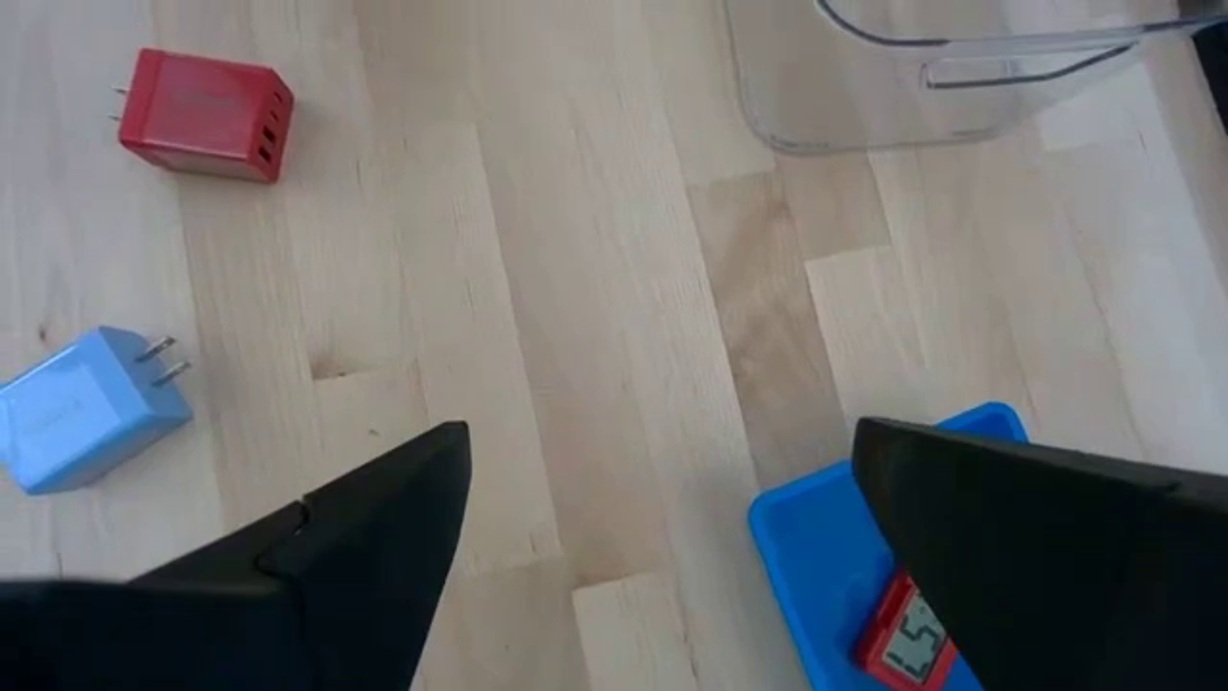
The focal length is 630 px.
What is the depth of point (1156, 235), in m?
0.32
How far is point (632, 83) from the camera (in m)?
0.31
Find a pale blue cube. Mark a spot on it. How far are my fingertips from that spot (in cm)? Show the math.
Where the fingertips would meet: at (672, 451), depth ≈ 10.9 cm
Pale blue cube: at (87, 407), depth ≈ 24.6 cm
Forward = object depth - fingertip depth = 24.6 - 10.9 = 13.7 cm
Right of the fingertips ≈ -22.0 cm
Down from the fingertips ≈ 0.7 cm
Total distance = √(forward² + right² + down²) = √(13.7² + (-22.0)² + 0.7²) = 25.9 cm
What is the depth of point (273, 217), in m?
0.29
